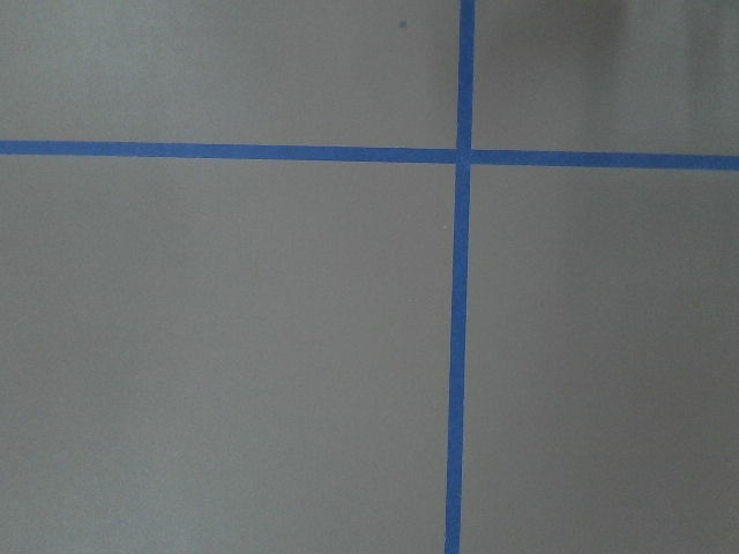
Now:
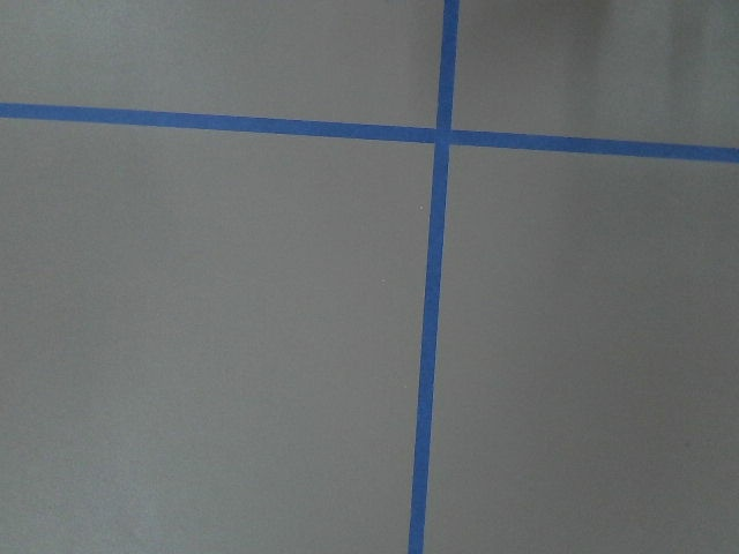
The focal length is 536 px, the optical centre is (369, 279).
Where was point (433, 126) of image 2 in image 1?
[453, 147]
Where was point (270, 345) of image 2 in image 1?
[299, 368]
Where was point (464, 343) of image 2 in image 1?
[493, 361]
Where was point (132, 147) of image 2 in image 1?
[161, 178]
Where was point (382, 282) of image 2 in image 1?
[408, 302]
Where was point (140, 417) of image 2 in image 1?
[174, 442]
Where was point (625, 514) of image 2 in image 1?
[664, 531]
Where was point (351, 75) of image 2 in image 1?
[371, 101]
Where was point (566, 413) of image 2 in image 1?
[599, 429]
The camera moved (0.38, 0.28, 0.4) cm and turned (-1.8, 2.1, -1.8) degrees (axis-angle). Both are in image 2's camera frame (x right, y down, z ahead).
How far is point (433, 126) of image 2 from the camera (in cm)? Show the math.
In image 1: (453, 147)
Lens distortion: small
Without the rotation = (453, 147) rotated by (1.8, -2.1, 1.8) degrees = (438, 132)
Shift in y = 132 − 126 = 6 px, too small to triangulate
Depth by eye ≈ 36.0 cm
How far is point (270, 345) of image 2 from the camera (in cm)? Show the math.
In image 1: (299, 368)
Lens distortion: small
Without the rotation = (299, 368) rotated by (1.8, -2.1, 1.8) degrees = (277, 349)
Shift in x = 277 − 270 = 7 px, too small to triangulate
Depth by eye ≈ 36.5 cm
